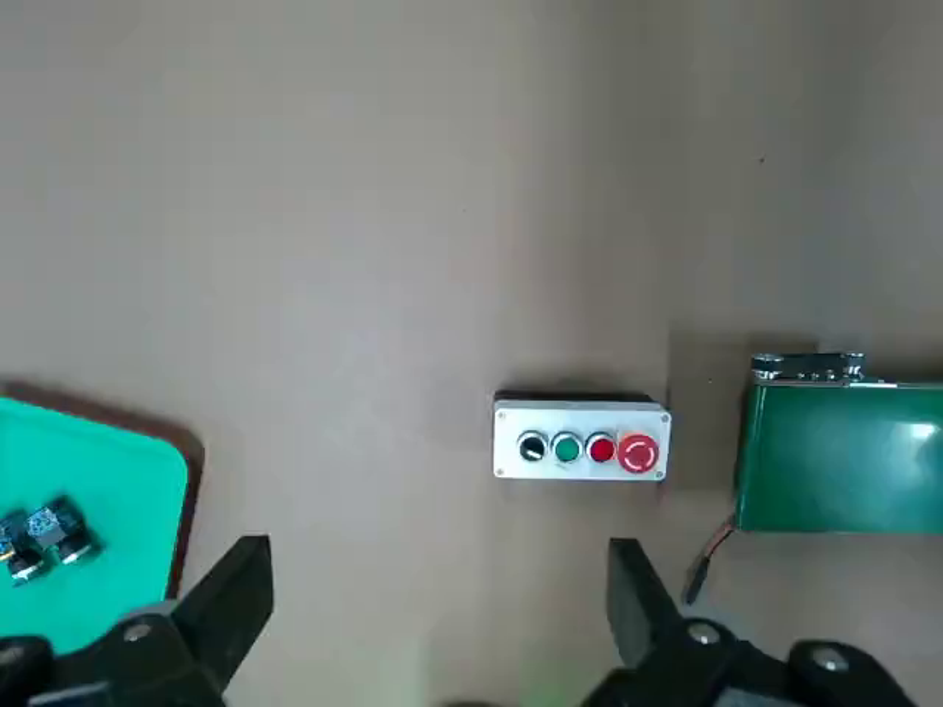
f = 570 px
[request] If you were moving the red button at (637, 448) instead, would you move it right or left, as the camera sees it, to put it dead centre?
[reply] left
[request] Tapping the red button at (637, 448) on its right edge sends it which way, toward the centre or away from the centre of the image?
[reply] toward the centre
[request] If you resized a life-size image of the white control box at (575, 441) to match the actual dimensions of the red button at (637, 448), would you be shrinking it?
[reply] yes
